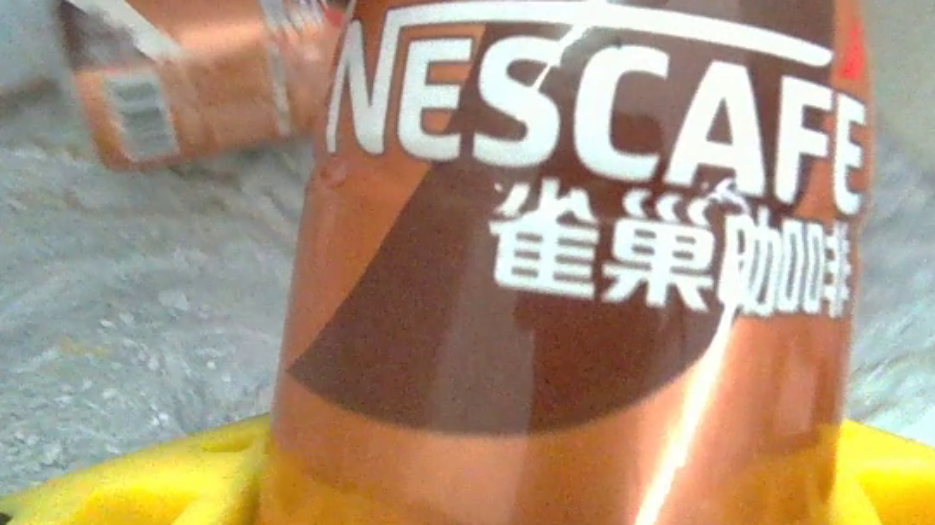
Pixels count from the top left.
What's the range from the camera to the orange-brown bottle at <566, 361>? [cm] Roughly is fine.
5 cm

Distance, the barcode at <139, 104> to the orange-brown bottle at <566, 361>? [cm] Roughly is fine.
18 cm

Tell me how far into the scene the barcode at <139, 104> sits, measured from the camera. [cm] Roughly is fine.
19 cm

